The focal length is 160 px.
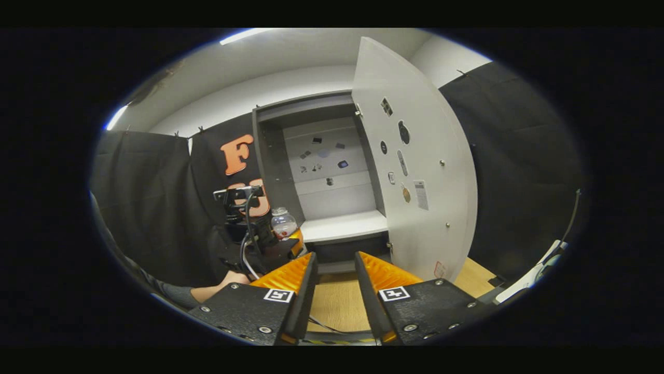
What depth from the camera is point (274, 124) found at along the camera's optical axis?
22.70 inches

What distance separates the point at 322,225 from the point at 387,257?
36.1 cm

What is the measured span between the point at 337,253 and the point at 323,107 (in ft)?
2.633

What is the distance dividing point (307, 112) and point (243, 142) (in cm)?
66.5

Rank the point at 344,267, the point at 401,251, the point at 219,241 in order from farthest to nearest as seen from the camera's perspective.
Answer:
the point at 219,241, the point at 344,267, the point at 401,251

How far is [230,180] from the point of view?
3.127 feet

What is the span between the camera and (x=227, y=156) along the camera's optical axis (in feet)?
2.971

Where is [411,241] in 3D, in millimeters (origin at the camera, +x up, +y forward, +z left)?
(-113, 328, -188)

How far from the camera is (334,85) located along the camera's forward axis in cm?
99.6

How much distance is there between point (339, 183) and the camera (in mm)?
852

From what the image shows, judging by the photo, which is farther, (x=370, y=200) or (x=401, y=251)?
(x=370, y=200)

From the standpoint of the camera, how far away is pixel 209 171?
0.868 meters

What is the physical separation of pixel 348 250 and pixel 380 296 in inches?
31.97

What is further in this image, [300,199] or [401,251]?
[300,199]

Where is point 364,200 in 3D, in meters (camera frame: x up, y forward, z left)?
(-0.004, 0.871, -0.179)

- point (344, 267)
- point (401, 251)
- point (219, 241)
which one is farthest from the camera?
point (219, 241)

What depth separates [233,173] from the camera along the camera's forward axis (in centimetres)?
94.7

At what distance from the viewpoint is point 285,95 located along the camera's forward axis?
985 millimetres

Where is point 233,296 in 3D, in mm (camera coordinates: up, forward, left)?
(-63, 56, 57)

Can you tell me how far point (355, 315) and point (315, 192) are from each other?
71.9cm

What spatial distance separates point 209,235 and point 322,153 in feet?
3.605

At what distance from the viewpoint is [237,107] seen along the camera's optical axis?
2.888 feet

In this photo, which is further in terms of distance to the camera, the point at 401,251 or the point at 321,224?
the point at 321,224
